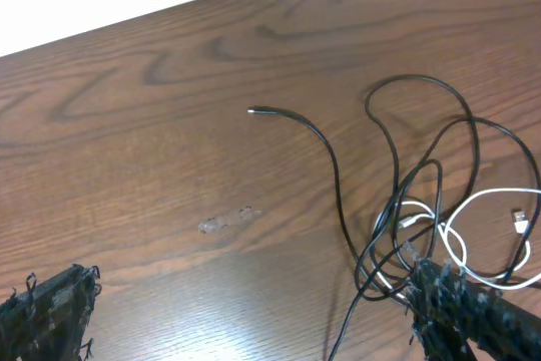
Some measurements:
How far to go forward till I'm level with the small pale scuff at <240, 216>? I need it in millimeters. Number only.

289

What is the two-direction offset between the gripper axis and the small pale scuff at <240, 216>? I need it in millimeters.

left by 5, then down by 145

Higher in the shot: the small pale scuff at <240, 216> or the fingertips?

the small pale scuff at <240, 216>

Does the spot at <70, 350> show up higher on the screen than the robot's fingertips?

no

